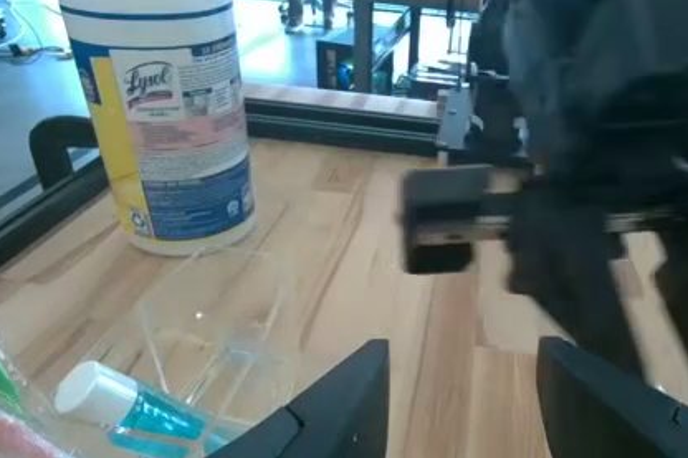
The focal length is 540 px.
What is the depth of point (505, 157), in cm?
60.2
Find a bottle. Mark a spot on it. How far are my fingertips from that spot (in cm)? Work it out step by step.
Where the fingertips would meet: at (469, 354), depth ~ 11.0 cm
Bottle: at (146, 7), depth ~ 32.5 cm
Forward = object depth - fingertip depth = 32.5 - 11.0 = 21.5 cm
Right of the fingertips ~ -17.8 cm
Down from the fingertips ~ -17.4 cm
Straight-line distance = sqrt(forward**2 + right**2 + down**2) = sqrt(21.5**2 + (-17.8)**2 + (-17.4)**2) = 32.9 cm
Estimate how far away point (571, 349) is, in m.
0.100
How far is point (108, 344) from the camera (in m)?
0.346
